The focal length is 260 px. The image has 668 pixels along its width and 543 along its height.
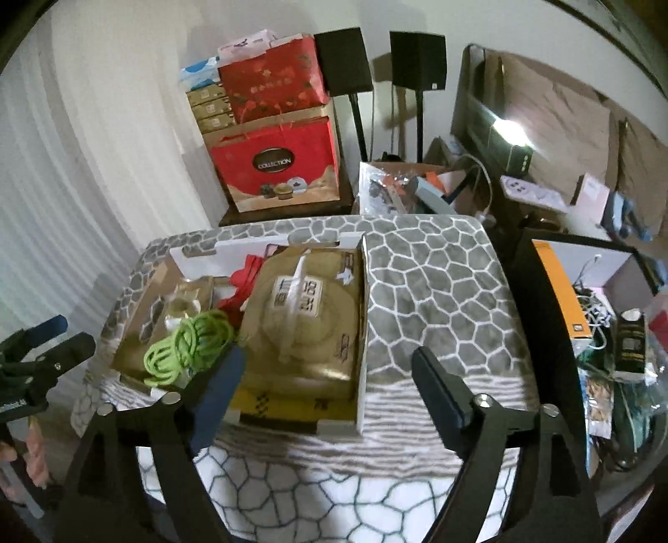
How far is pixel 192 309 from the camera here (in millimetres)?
244

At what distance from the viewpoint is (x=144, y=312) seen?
9.53 inches

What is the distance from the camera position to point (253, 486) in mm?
153

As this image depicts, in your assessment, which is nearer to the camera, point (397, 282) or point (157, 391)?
point (157, 391)

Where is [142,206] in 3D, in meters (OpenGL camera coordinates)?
(-0.408, 0.153, -0.443)

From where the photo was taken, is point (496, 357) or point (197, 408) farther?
point (496, 357)

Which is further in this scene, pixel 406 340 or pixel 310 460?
pixel 406 340

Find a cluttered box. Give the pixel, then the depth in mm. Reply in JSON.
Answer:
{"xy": [400, 188], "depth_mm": 680}

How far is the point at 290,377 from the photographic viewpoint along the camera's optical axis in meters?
0.164

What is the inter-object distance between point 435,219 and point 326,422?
0.305m

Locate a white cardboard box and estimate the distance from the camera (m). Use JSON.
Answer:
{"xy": [363, 333], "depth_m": 0.175}

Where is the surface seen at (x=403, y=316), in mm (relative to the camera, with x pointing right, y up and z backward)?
(75, -41, -248)

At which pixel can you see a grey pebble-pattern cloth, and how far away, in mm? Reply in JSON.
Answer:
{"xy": [438, 283], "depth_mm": 266}

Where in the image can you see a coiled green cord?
[188,347]

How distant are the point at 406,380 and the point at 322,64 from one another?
75.8 centimetres

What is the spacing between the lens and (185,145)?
1.935ft

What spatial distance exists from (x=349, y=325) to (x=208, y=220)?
2.039 feet

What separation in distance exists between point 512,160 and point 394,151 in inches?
25.43

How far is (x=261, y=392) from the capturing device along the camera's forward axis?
0.657 ft

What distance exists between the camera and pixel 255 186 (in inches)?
26.98

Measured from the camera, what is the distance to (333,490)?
0.148 m
